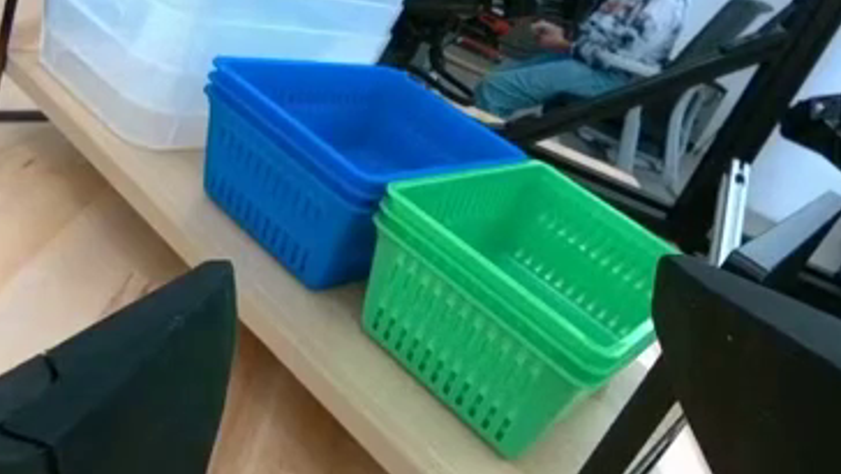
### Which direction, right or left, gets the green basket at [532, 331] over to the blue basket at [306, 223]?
left

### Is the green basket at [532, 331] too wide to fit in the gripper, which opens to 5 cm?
yes

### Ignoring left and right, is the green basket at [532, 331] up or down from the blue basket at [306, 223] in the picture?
down

